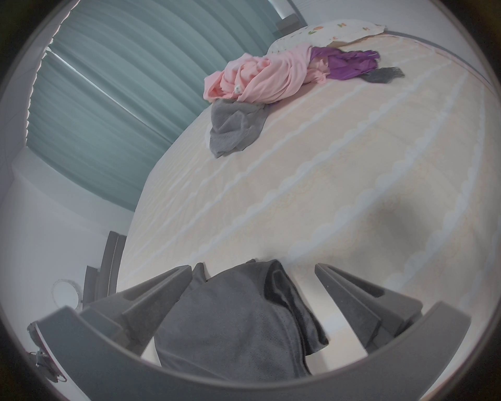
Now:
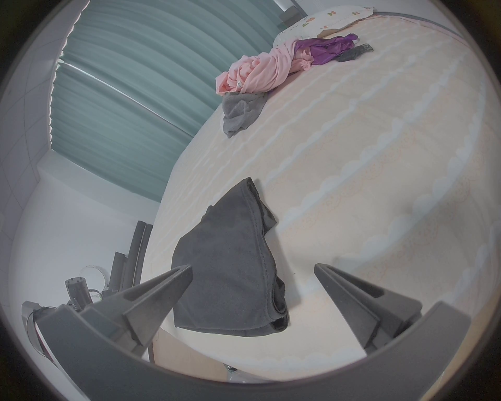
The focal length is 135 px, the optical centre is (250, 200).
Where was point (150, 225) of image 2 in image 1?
[123, 237]
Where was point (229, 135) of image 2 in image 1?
[218, 156]
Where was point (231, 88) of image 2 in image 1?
[224, 93]
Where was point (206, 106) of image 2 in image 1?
[188, 111]
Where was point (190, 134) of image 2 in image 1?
[168, 140]
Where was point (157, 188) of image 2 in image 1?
[130, 196]
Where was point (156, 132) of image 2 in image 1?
[132, 136]
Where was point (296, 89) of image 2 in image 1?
[313, 107]
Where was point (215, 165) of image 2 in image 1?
[198, 196]
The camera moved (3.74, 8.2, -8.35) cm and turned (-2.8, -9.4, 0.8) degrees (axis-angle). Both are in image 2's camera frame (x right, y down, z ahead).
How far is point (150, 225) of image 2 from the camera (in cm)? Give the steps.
In image 1: (123, 237)
Lens distortion: too large to triangulate
Estimated depth ≈ 207.3 cm
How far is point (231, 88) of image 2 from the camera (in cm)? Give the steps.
In image 1: (224, 93)
Lens distortion: too large to triangulate
Estimated depth ≈ 32.9 cm
